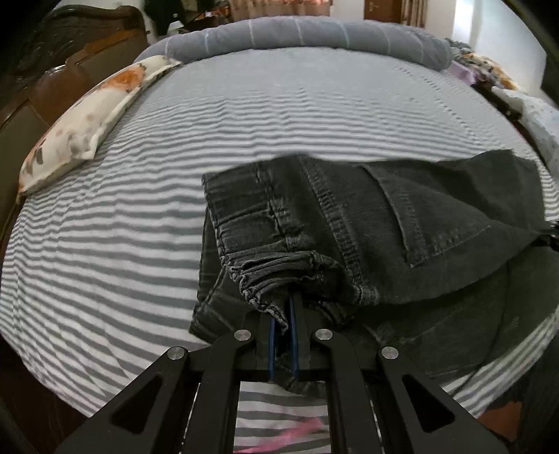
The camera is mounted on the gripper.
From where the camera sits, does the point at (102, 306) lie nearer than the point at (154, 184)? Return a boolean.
True
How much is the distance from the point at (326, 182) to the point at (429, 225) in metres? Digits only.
0.080
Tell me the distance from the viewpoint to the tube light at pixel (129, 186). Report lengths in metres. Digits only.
Tube light not visible
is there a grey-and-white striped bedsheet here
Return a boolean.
True
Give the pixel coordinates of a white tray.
White tray not found
